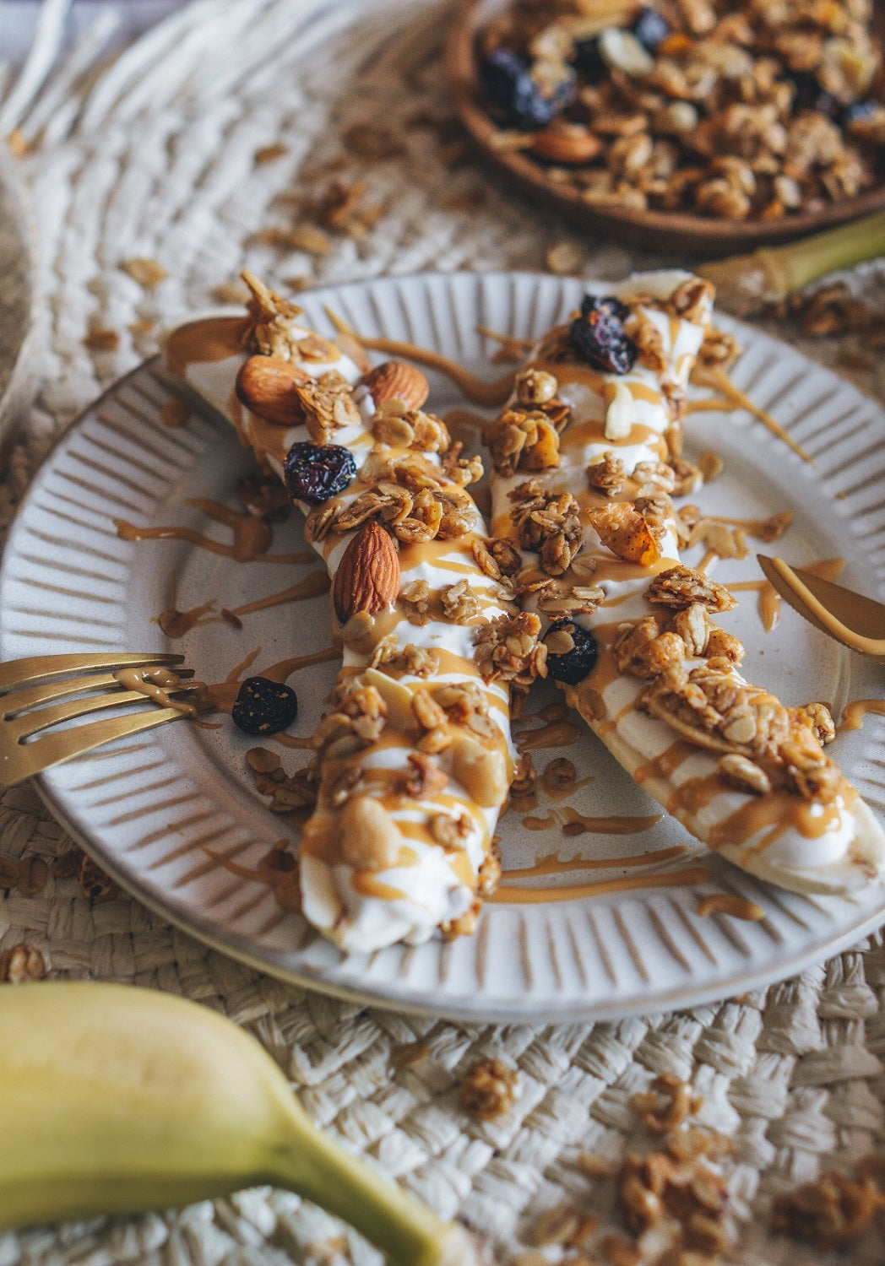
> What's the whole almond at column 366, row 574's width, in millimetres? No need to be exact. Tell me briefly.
Somewhere near 14 millimetres.
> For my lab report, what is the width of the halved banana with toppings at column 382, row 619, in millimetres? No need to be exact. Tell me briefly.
Approximately 38 millimetres.
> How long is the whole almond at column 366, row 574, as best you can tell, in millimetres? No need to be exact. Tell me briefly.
Around 22 millimetres long.
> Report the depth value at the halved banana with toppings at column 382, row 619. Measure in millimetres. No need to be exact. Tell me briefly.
Depth: 369 millimetres.
